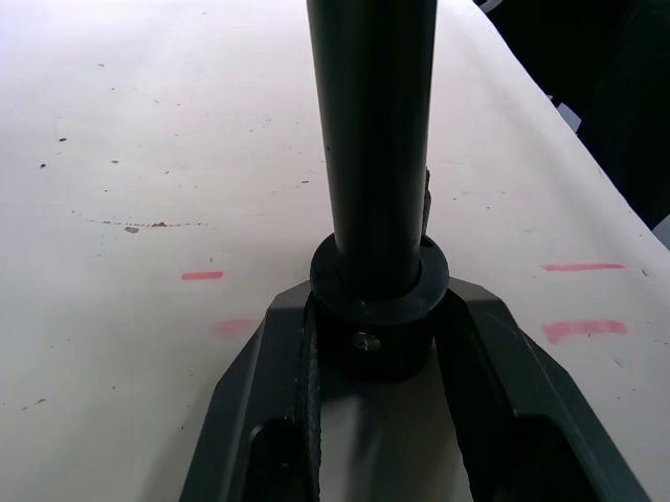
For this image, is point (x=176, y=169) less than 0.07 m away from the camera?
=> no
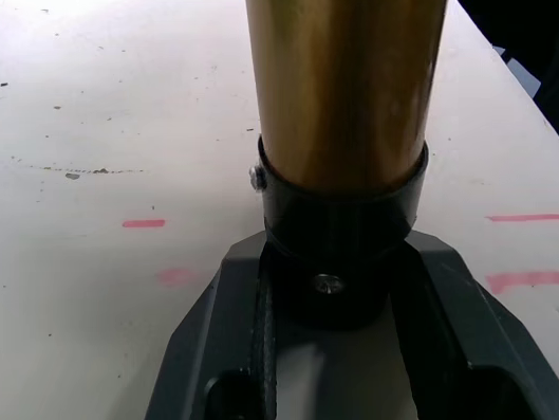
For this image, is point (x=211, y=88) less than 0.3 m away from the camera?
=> yes
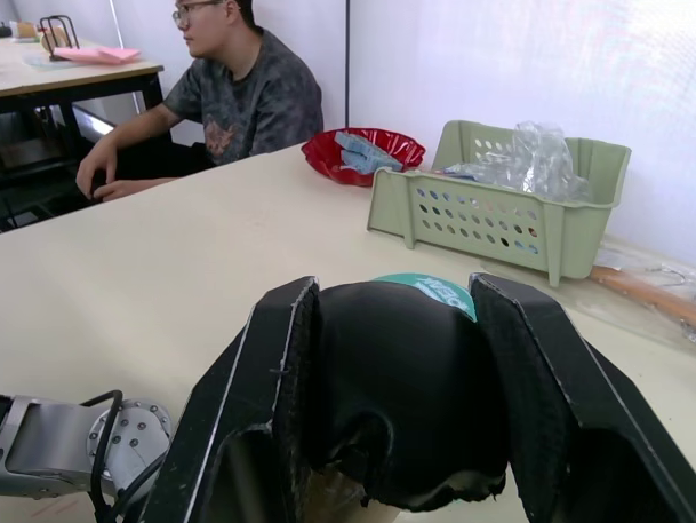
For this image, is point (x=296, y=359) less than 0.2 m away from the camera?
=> yes
